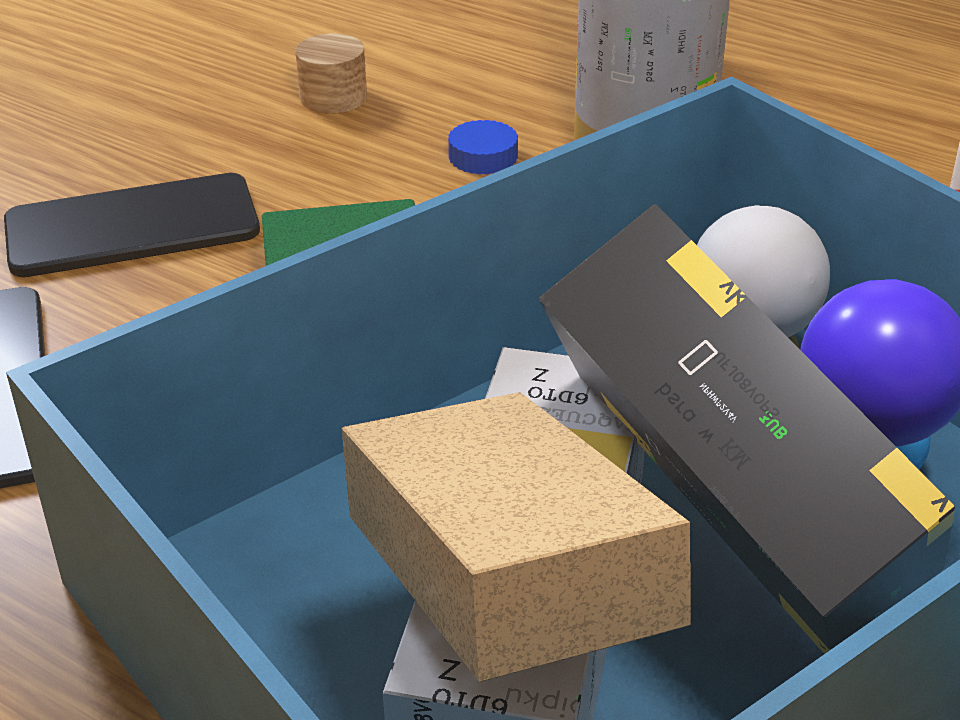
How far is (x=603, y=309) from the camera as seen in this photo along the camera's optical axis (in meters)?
0.557

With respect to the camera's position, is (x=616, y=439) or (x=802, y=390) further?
(x=616, y=439)

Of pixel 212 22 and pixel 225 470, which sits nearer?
pixel 225 470

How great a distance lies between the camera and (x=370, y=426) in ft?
1.814

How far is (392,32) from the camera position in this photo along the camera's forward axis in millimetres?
1077

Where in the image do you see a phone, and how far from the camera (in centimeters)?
(129,224), 86.0 centimeters

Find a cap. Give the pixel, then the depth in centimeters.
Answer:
[483,146], 91.6 centimeters

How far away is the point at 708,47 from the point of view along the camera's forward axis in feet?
2.762

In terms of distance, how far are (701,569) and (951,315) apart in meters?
0.161

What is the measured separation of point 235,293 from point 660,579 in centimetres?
24.1

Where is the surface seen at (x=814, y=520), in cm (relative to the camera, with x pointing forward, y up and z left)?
(50.8, -5.6, -11.7)

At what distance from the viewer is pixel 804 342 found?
1.901 ft

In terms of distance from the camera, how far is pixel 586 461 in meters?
0.511

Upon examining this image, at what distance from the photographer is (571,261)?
0.744 meters

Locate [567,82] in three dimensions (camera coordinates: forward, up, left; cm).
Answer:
(101.3, 19.3, -6.1)

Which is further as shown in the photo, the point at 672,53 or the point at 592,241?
the point at 672,53

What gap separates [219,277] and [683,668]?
0.370m

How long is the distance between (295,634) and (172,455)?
0.096m

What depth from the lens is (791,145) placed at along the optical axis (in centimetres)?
73.6
